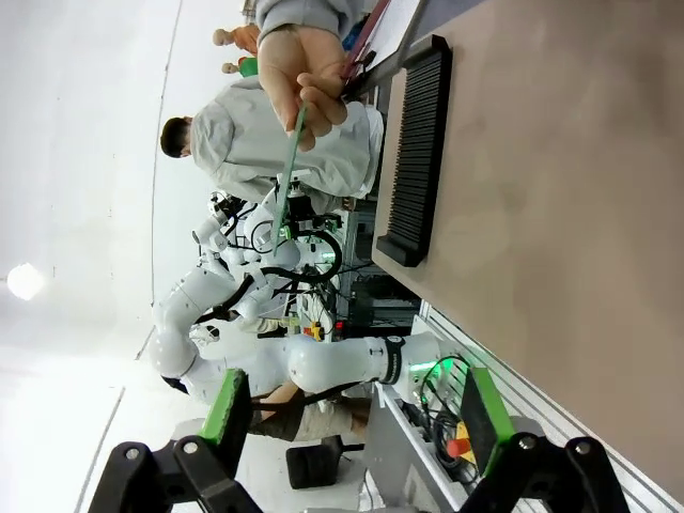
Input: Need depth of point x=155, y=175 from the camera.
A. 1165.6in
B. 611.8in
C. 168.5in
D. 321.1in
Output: C
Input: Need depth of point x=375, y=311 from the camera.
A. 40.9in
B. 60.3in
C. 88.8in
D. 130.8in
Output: C
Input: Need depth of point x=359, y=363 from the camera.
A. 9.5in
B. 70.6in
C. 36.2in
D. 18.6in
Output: C
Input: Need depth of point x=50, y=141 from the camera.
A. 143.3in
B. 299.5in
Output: A
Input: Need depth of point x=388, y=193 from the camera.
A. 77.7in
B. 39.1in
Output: B
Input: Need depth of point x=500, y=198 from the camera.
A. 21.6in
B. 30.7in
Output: A
